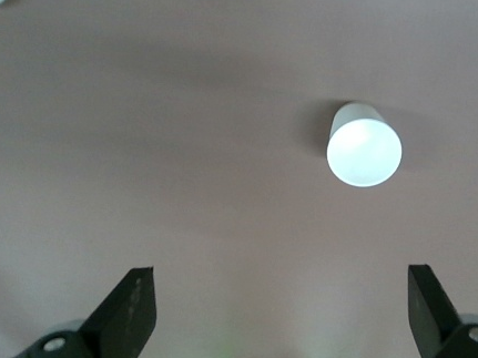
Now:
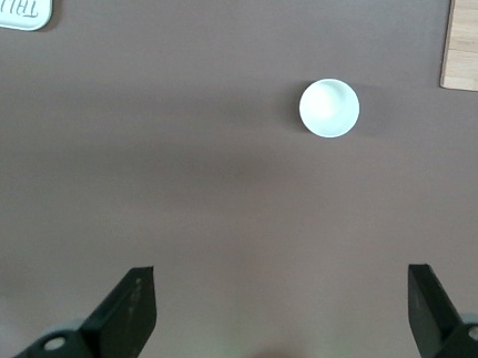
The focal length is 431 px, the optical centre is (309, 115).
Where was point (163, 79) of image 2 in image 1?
[157, 81]
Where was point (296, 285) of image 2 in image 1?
[297, 309]
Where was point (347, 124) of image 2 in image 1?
[384, 176]
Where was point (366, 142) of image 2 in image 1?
[396, 175]
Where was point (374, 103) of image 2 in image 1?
[413, 133]
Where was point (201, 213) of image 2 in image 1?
[196, 232]
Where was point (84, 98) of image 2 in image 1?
[58, 93]
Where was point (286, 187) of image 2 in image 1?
[297, 214]
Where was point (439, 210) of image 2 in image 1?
[467, 252]
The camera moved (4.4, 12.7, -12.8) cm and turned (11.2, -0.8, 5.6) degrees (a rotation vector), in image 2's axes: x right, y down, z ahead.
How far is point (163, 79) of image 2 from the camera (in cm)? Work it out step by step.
Same point in image 1: (157, 81)
Lens distortion: small
Without the rotation = (157, 81) rotated by (-11.2, 0.8, -5.6) degrees = (164, 180)
Parallax in y = 180 − 79 = 101 px
Pixels from centre = 180 − 115 = 65 px
Depth = (focal length × move down − pixels from centre × move ahead) / parallax = (431 × 12.7 − 65 × (-12.8)) / 101 = (5473.7 − (-832)) / 101 = 6305.7 / 101 = 62.4 cm
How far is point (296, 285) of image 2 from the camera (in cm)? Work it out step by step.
Same point in image 1: (297, 309)
Lens distortion: small
Without the rotation = (297, 309) rotated by (-11.2, 0.8, -5.6) degrees = (328, 422)
Parallax in y = 422 − 285 = 137 px
Pixels from centre = 422 − 115 = 307 px
Depth = (focal length × move down − pixels from centre × move ahead) / parallax = (431 × 12.7 − 307 × (-12.8)) / 137 = (5473.7 − (-3929.6)) / 137 = 9403.3 / 137 = 68.6 cm
